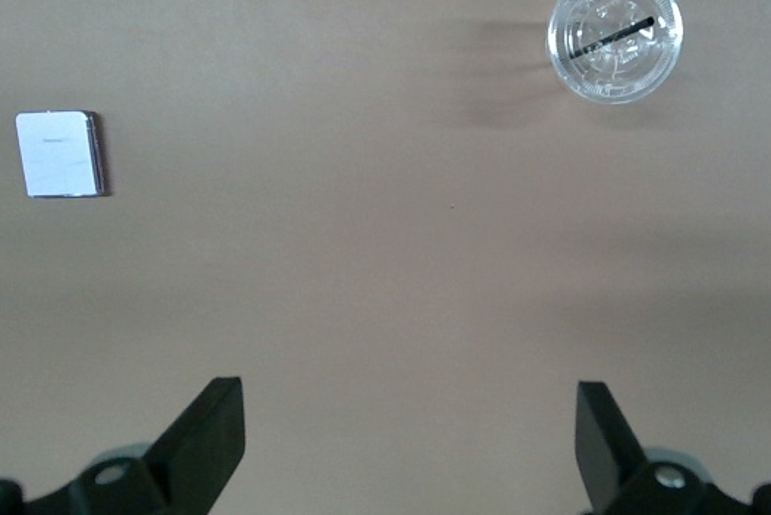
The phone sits 562 millimetres from the camera.
